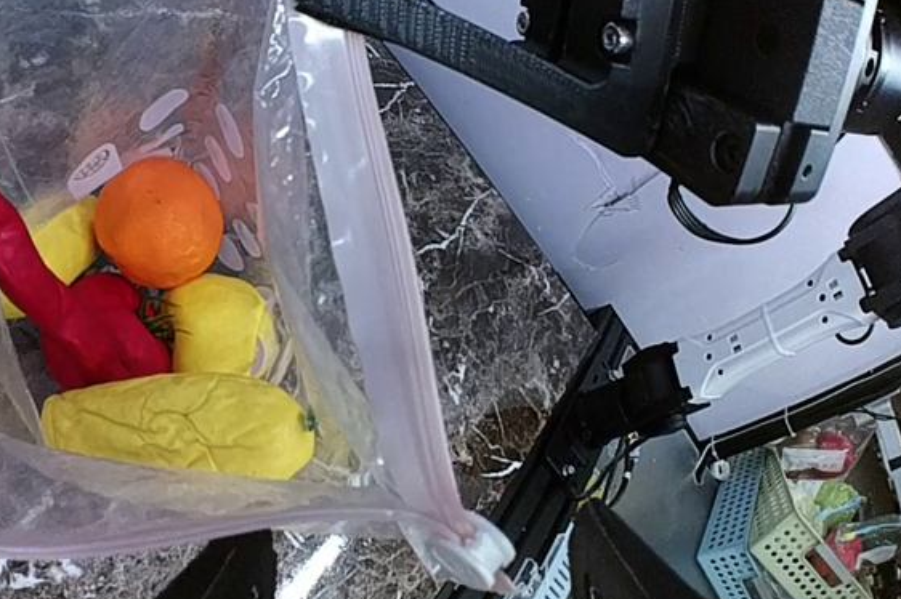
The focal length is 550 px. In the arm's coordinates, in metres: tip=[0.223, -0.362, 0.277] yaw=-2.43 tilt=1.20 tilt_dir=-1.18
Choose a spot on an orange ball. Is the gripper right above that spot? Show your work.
Orange ball: pixel (159, 223)
Going straight down, the gripper lands at: (135, 558)
Offset right in the picture ≈ -0.046 m, after correcting for the viewing angle (in raw pixels, the point is right of the landing spot)
Offset up in the picture ≈ 0.158 m
Picture right, in the arm's axes = (cos(yaw), sin(yaw)) = (cos(-2.43), sin(-2.43)) = (-0.757, -0.653)
Picture up, in the arm's axes = (-sin(yaw), cos(yaw)) = (0.653, -0.757)
Move = offset right * picture right + offset up * picture up = -0.046 * (-0.757, -0.653) + 0.158 * (0.653, -0.757) = (0.138, -0.090) m
Target = tip + move = (0.223, -0.362) + (0.138, -0.090) = (0.361, -0.452) m
Length of the move = sqrt(0.138^2 + (-0.090)^2) = 0.165 m
Lined up (within 0.02 m)? 0.165 >= 0.02, so no
